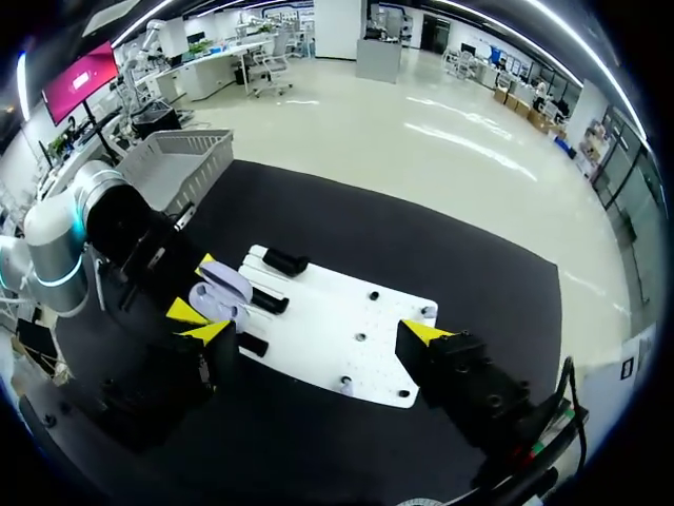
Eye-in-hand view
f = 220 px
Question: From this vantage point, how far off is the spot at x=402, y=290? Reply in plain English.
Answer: About 309 millimetres.

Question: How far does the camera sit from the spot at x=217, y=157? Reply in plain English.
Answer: 402 millimetres, roughly.

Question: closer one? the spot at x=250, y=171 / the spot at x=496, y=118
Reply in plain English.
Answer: Pretty sure it's the spot at x=250, y=171.

